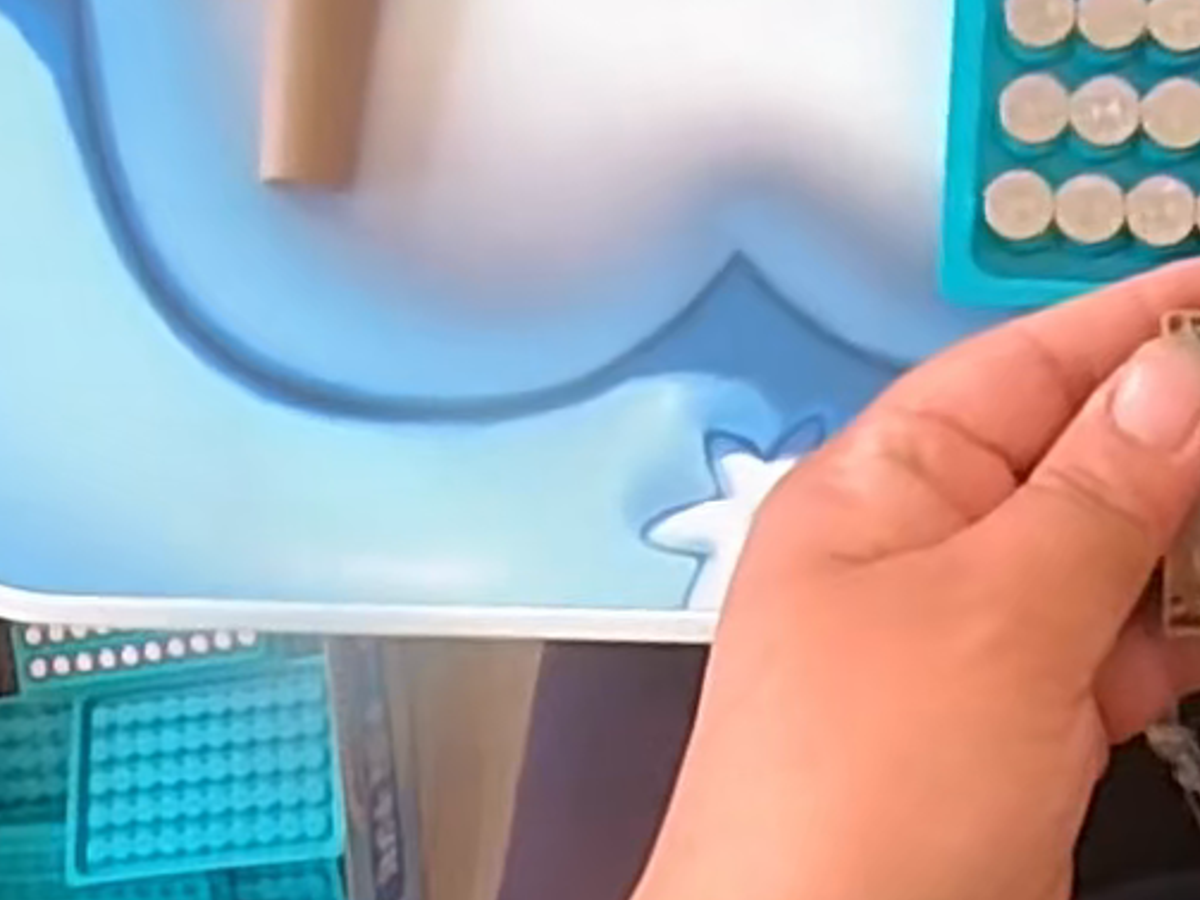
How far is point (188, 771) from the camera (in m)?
0.755
